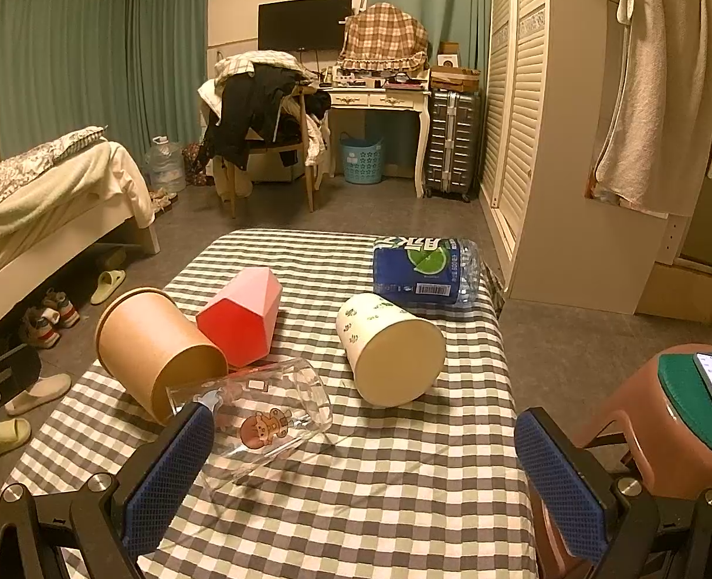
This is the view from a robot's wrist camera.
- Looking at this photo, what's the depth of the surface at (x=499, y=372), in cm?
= 29.1
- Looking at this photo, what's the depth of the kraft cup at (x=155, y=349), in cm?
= 21.5
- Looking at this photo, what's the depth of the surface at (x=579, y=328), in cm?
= 114.9
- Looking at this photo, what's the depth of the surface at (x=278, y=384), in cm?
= 21.5
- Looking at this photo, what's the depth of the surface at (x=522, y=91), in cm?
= 134.2
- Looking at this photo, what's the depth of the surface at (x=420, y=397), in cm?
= 27.1
